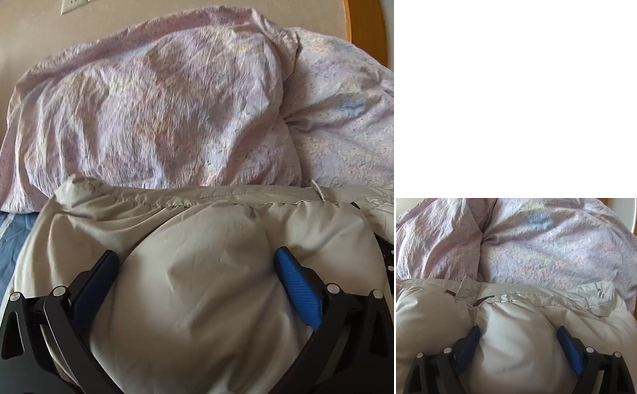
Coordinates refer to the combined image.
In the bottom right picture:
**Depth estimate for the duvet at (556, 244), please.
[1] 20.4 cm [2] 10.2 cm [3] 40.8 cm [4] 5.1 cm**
[1]

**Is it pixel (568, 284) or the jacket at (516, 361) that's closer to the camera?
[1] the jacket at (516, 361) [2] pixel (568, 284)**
[1]

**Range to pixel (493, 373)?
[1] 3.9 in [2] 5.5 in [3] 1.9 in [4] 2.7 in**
[4]

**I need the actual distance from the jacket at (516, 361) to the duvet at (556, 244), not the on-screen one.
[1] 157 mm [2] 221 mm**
[2]

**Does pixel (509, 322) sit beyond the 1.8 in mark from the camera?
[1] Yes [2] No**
[1]

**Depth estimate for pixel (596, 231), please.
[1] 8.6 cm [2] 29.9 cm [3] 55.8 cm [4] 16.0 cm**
[4]

